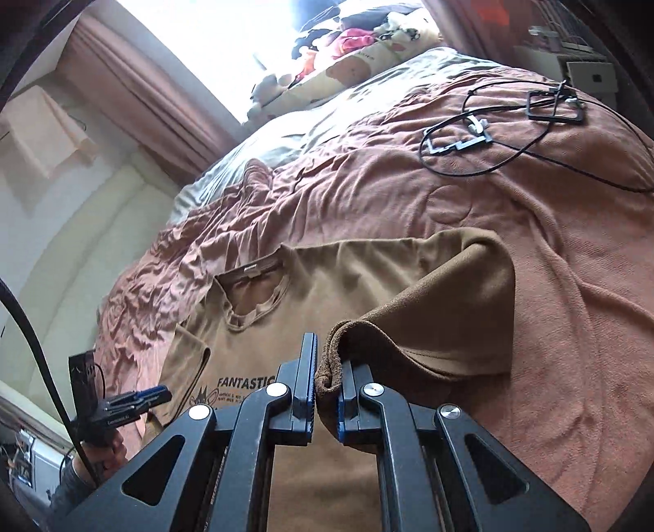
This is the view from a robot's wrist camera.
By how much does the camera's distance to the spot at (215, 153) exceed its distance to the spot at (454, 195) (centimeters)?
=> Looks like 103.1 cm.
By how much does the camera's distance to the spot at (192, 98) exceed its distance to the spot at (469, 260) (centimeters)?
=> Looks like 93.9 cm.
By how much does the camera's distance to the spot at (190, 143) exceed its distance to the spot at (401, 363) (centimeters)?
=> Looks like 109.5 cm.
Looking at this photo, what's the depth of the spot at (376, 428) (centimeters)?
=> 6.6 cm, roughly.
